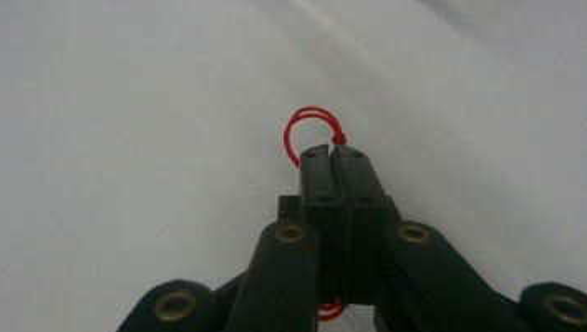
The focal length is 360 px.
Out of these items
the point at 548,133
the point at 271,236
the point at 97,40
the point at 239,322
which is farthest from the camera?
the point at 97,40

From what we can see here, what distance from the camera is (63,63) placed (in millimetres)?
176

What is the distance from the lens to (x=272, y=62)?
0.17 m

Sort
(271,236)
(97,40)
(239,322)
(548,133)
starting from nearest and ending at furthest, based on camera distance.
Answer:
(239,322) → (271,236) → (548,133) → (97,40)

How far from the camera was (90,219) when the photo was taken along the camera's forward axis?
14.3 centimetres

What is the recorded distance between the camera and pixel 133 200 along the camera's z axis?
0.14 meters

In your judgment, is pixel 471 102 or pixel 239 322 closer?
pixel 239 322

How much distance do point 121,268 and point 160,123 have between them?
6.2 cm

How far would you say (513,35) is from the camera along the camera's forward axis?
0.17 metres

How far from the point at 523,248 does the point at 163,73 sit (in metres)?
0.17

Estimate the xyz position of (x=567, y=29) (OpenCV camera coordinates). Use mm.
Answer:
(133, -66, 171)

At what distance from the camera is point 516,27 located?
17.3cm

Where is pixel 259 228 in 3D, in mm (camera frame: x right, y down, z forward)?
(-13, 24, 138)

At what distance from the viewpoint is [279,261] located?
66 millimetres

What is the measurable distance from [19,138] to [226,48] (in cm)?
10.1

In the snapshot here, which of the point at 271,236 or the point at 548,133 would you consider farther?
the point at 548,133

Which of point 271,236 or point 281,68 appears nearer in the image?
point 271,236

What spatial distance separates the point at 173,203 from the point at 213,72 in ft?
0.21

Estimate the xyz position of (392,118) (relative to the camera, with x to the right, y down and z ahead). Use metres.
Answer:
(0.043, -0.020, 0.155)

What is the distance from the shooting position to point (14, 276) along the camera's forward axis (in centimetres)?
13.5

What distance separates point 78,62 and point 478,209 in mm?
193

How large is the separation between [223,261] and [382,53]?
117 mm

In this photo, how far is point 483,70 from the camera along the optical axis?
16.3 centimetres
